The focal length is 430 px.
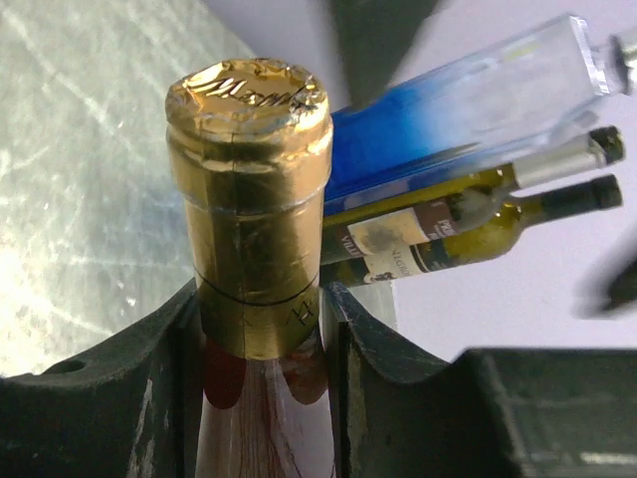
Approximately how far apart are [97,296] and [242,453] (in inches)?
7.42

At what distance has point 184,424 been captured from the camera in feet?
0.29

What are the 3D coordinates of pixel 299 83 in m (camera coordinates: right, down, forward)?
(-0.004, -0.027, 0.075)

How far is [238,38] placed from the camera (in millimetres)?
471

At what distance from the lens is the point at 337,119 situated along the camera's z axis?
0.30m

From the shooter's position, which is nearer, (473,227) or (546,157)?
(546,157)

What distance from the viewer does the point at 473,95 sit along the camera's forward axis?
256 millimetres

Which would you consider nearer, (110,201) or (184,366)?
(184,366)

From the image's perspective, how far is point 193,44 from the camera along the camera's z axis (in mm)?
395

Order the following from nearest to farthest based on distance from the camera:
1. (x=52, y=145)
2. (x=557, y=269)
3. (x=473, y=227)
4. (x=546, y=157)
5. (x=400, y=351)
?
(x=400, y=351)
(x=52, y=145)
(x=546, y=157)
(x=473, y=227)
(x=557, y=269)

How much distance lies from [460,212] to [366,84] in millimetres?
273

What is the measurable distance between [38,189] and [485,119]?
0.848ft

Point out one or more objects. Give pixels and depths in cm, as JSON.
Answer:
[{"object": "gold foil", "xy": [251, 199], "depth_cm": 7.1}]

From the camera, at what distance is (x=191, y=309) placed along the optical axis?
4.28 inches

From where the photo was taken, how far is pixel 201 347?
0.11 metres

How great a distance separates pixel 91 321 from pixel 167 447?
0.20m

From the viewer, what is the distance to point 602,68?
0.24m

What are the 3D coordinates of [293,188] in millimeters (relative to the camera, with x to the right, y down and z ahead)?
(-4, -8, 72)
